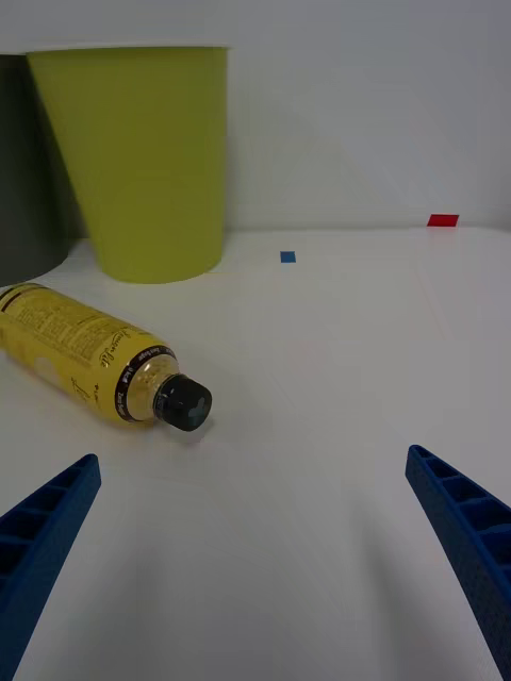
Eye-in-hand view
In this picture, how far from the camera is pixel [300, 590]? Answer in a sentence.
That's 19.7 centimeters.
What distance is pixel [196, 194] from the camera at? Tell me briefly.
44.7 centimeters.
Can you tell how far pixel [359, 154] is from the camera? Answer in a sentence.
That's 58.2 centimeters.
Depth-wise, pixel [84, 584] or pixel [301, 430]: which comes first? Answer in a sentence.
Pixel [84, 584] is the nearer one.
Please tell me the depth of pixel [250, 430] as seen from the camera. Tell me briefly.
Approximately 28.6 centimeters.
